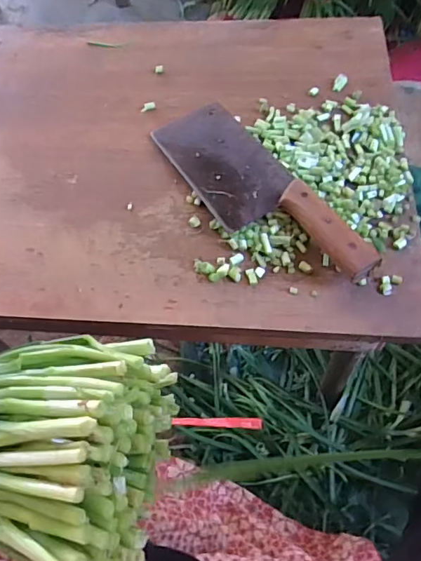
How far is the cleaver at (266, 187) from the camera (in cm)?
48.5
